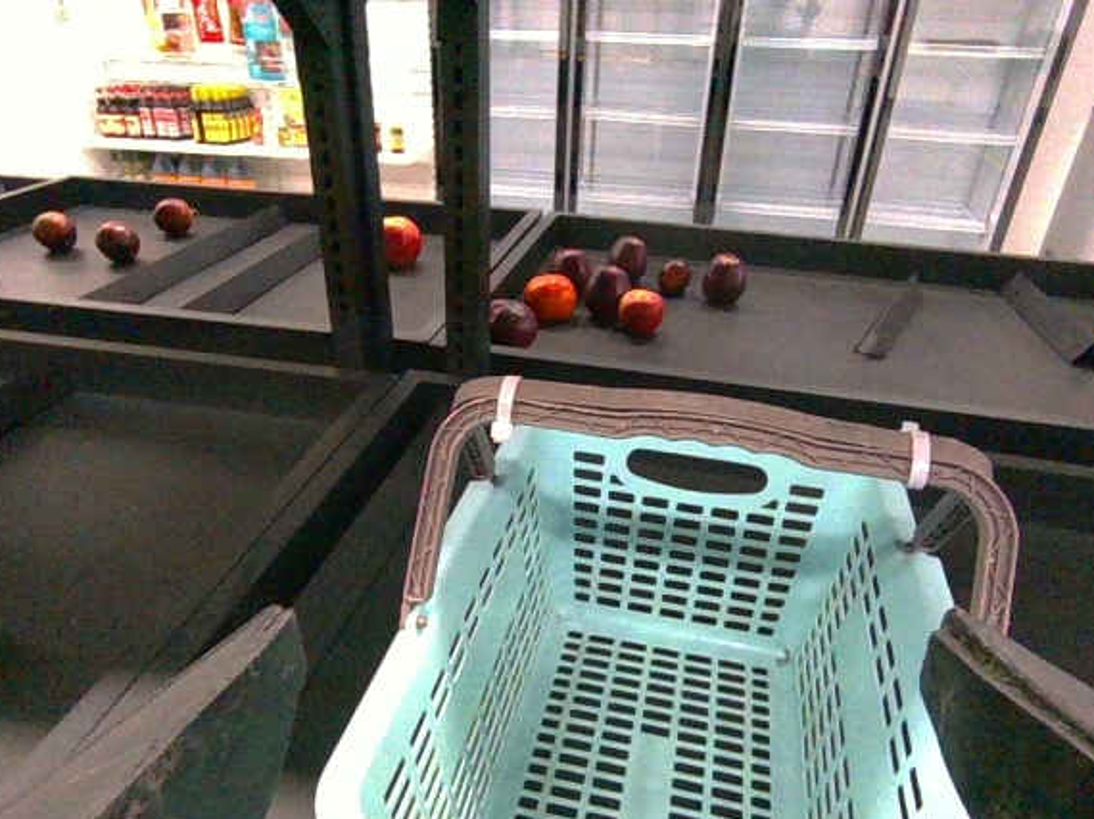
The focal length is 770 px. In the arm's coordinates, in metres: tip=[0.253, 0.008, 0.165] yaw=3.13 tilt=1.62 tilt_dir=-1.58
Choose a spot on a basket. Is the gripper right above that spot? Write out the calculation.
Basket: at (885, 635)
Spot straight below the gripper: below the picture
Gap right in the picture ≈ 0.196 m
Gap up in the picture ≈ 0.263 m
Picture right, in the arm's axes = (cos(yaw), sin(yaw)) = (cos(3.13), sin(3.13)) = (-1.000, 0.012)
Picture up, in the arm's axes = (-sin(yaw), cos(yaw)) = (-0.012, -1.000)
Move = gap right × picture right + gap up × picture up = 0.196 × (-1.000, 0.012) + 0.263 × (-0.012, -1.000) = (-0.199, -0.261) m
New position = tip + move = (0.253, 0.008) + (-0.199, -0.261) = (0.054, -0.253) m
Length of the move = √((-0.199)² + (-0.261)²) = 0.328 m
Lined up (within 0.02 m)? 0.328 ≥ 0.02, so no
